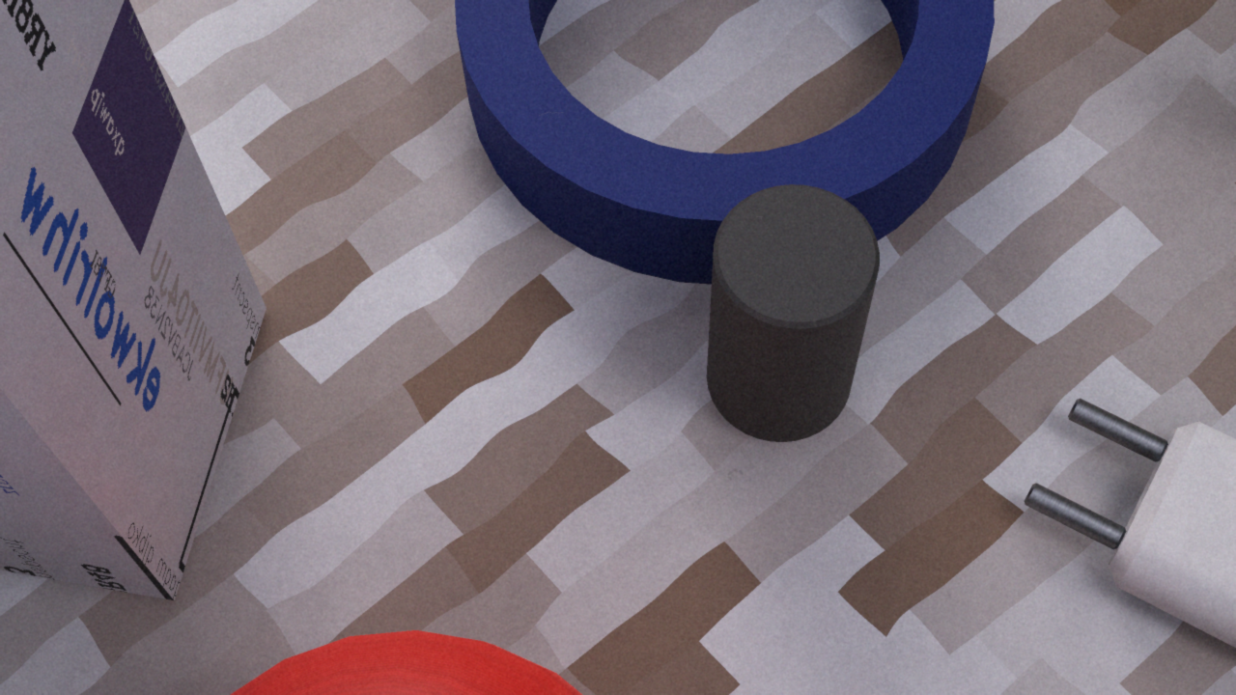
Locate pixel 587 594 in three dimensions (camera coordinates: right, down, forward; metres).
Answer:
(-0.005, 0.044, 0.298)

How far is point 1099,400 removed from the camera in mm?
313

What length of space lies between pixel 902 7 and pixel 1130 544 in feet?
0.399

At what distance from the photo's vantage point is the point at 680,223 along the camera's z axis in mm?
306

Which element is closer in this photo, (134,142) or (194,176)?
(134,142)

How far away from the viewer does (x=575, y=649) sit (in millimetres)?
294

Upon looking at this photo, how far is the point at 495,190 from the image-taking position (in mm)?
337

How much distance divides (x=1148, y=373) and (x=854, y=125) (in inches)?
2.84

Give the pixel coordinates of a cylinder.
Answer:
(788, 310)

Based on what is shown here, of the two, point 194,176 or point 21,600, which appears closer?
point 194,176

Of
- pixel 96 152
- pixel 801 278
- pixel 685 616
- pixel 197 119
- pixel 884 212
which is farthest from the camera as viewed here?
pixel 197 119

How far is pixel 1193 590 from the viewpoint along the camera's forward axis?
28.2cm

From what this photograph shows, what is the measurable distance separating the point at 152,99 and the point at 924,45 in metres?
0.146

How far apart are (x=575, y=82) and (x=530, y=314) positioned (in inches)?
2.15

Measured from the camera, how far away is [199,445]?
299mm

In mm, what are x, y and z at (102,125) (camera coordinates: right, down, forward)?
(-73, -31, 239)

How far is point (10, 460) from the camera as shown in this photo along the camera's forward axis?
246 millimetres

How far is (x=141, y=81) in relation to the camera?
250 millimetres
